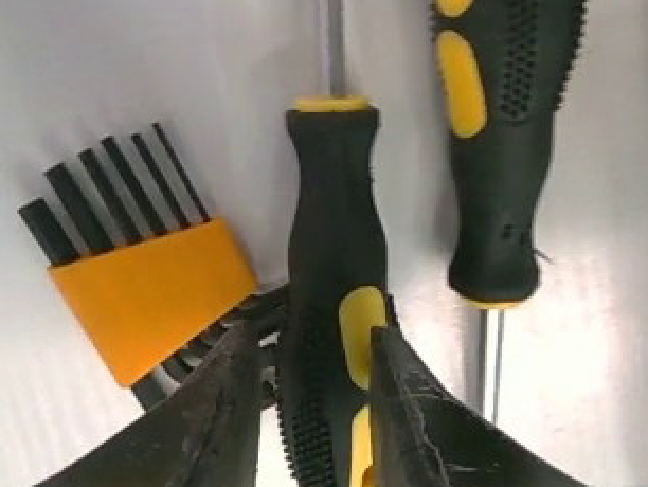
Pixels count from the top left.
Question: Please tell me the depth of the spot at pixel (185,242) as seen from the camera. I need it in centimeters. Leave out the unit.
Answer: 16.2

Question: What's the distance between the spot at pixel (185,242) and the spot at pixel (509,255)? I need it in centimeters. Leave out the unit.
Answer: 6.2

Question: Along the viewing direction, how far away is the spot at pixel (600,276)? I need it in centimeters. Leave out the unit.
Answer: 17.1

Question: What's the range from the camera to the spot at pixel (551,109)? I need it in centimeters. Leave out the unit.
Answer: 14.2

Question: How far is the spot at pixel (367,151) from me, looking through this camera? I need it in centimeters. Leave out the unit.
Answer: 14.9

